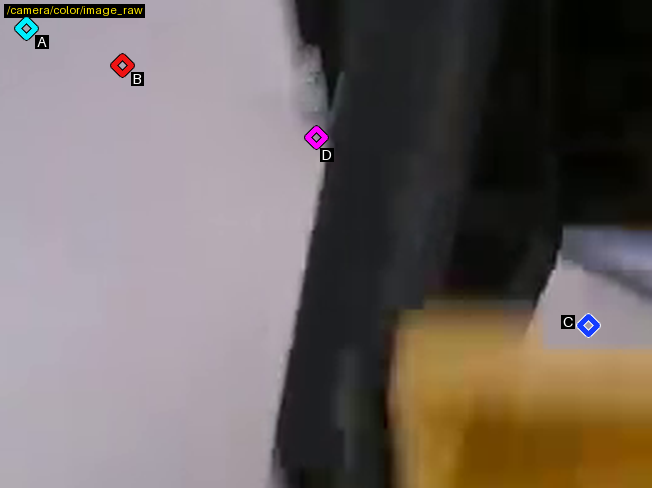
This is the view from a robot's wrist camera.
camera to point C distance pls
Somewhere near 17.8 inches.

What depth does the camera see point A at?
Depth: 21.2 inches.

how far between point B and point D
They're about 4.2 inches apart.

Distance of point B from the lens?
Its depth is about 20.9 inches.

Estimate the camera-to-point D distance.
Its depth is about 20.4 inches.

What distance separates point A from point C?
Around 12.8 inches.

